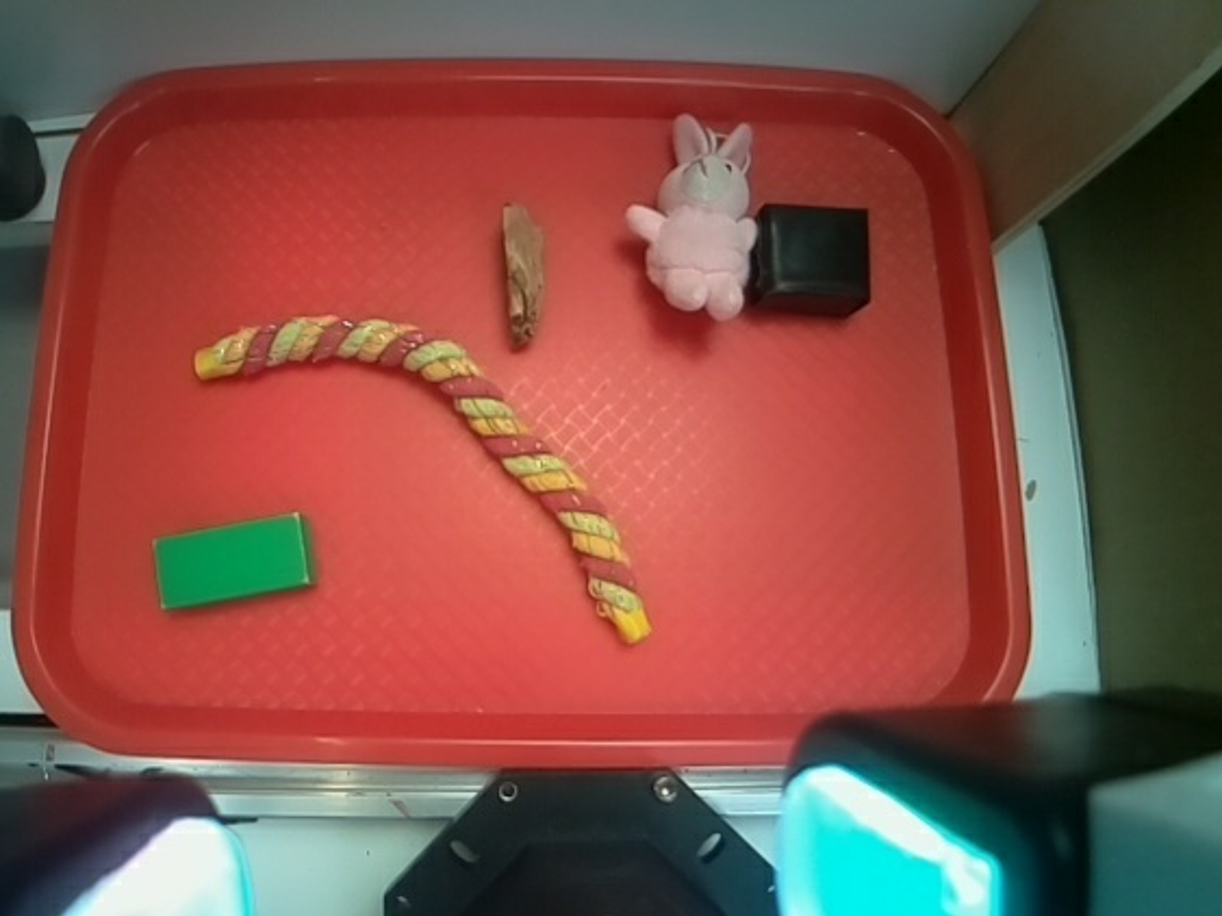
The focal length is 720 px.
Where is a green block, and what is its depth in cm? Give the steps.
Pixel: (235, 561)
Opposite edges: (158, 576), (312, 548)
Apparent size = √((312 - 158)² + (576 - 548)²) = 157 px
Real size ≈ 6.2 cm
Depth = focal length · real size / apparent size = 720 · 6.2 / 157 = 28.4 cm
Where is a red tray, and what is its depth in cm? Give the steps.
Pixel: (513, 693)
Opposite edges: (31, 414), (1008, 414)
Apparent size = 1008 - 31 = 977 px
Real size ≈ 39.5 cm
Depth = focal length · real size / apparent size = 720 · 39.5 / 977 = 29.1 cm
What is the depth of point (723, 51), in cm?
28.8
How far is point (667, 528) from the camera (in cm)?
28.5
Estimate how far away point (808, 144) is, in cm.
30.3
